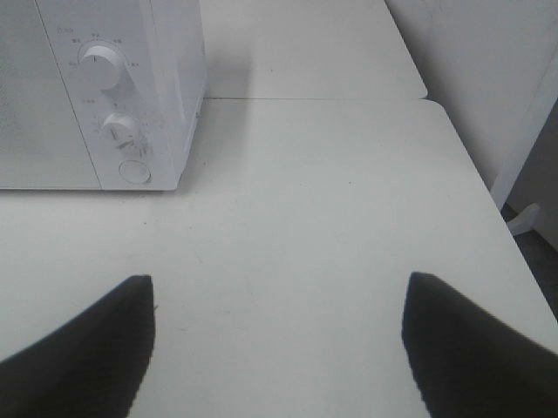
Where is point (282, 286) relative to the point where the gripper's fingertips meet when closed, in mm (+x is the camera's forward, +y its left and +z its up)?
(332, -3, -67)

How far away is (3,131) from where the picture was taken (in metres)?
0.486

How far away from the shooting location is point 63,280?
46.0cm

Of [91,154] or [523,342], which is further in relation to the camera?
[91,154]

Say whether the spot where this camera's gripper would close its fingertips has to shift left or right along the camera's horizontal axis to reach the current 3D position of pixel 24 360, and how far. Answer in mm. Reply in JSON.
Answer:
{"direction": "left", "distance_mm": 44}

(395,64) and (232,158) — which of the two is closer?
(232,158)

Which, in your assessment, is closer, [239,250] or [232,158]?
[239,250]

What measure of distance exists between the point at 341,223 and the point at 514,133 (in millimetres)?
256

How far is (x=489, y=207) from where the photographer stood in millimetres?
546

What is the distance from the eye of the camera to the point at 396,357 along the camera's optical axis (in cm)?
39.6

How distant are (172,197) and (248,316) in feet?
0.668

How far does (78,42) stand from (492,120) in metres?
0.528

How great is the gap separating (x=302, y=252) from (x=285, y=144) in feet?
0.691

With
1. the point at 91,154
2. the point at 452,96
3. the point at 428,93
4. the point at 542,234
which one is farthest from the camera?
the point at 542,234

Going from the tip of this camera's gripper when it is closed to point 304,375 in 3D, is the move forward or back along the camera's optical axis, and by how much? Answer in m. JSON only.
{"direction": "forward", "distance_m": 0.263}

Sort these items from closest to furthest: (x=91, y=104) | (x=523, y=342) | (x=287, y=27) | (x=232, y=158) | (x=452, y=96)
(x=523, y=342), (x=91, y=104), (x=232, y=158), (x=452, y=96), (x=287, y=27)

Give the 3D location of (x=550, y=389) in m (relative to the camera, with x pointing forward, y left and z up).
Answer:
(0.067, -0.041, -0.030)

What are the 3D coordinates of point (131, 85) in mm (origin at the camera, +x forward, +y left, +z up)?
(443, 150, 108)

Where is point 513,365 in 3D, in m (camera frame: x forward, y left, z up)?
(0.074, -0.040, -0.029)

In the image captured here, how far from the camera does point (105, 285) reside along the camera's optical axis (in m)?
0.455

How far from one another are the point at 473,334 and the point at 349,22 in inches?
39.16

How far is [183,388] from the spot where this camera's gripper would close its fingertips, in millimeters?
301

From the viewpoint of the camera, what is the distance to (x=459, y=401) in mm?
91

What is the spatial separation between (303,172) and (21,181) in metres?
0.352

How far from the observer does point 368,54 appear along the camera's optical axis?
863mm

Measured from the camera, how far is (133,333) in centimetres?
10.3

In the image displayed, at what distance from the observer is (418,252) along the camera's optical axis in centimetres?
48.9
